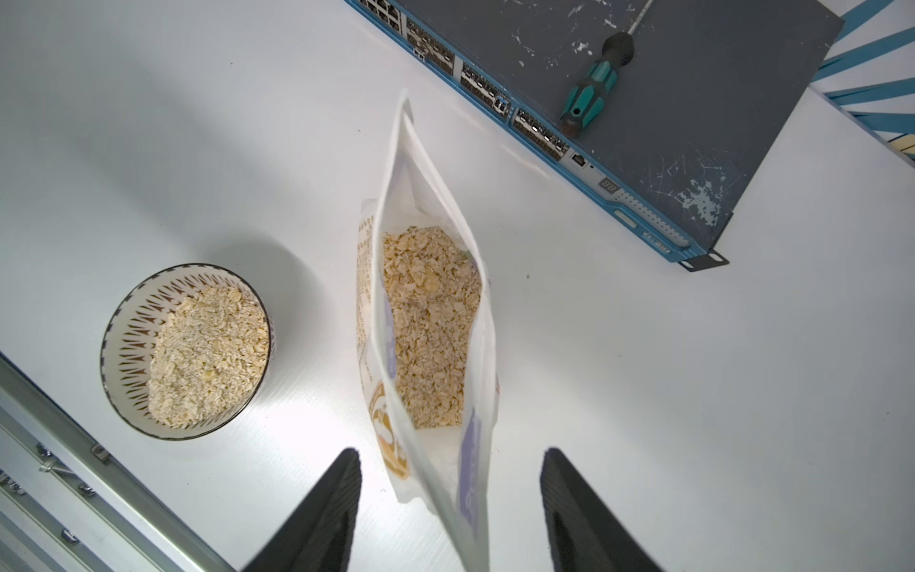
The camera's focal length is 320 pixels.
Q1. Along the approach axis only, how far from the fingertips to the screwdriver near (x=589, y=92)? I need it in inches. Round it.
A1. Around 9 inches

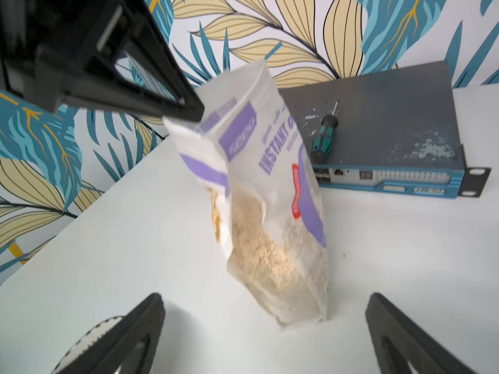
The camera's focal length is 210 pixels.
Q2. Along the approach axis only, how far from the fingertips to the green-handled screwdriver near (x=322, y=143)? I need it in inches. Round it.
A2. Around 9 inches

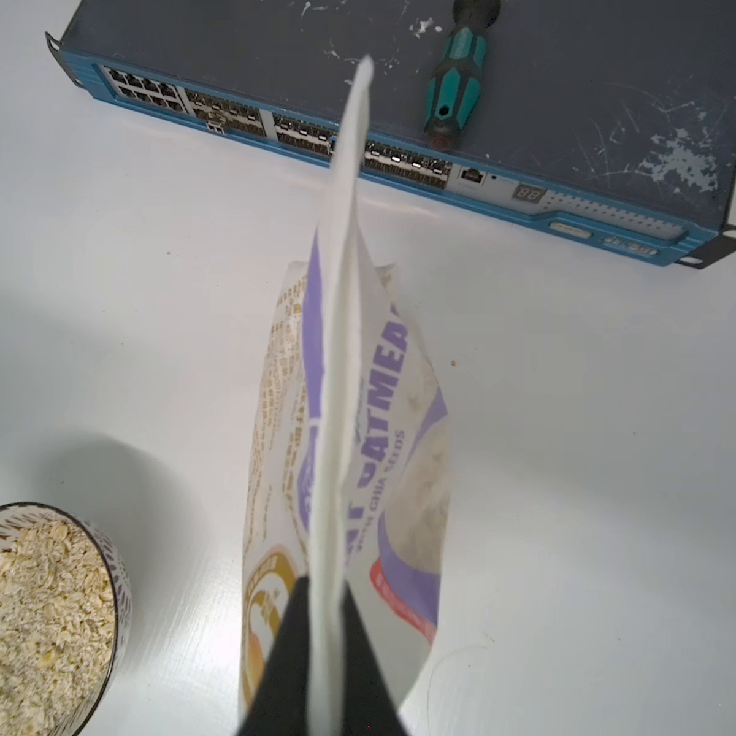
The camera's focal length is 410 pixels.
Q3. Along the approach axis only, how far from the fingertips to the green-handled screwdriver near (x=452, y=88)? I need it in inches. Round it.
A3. Around 8 inches

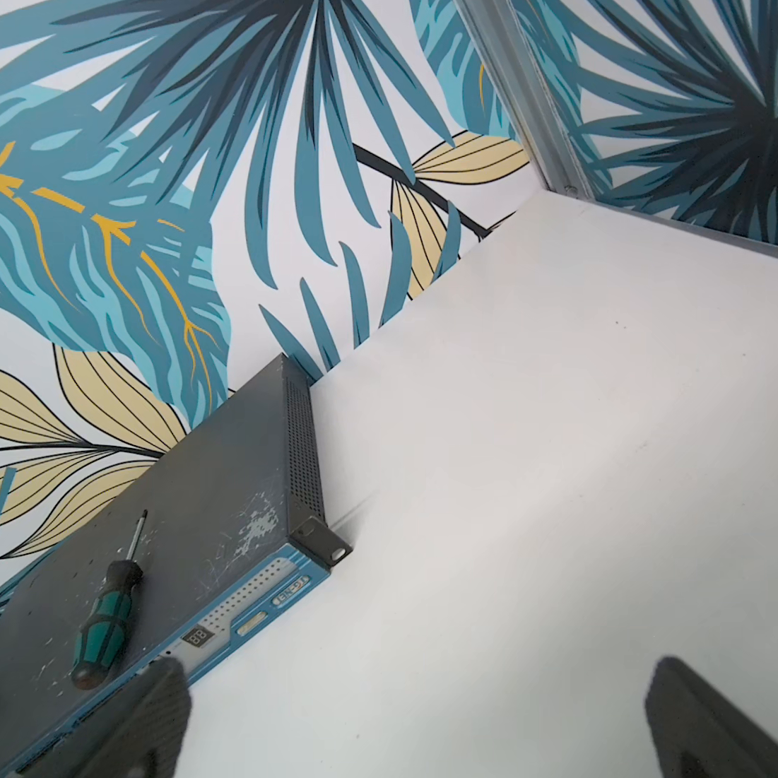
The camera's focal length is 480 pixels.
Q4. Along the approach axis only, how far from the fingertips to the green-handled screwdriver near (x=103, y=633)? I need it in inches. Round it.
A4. Around 7 inches

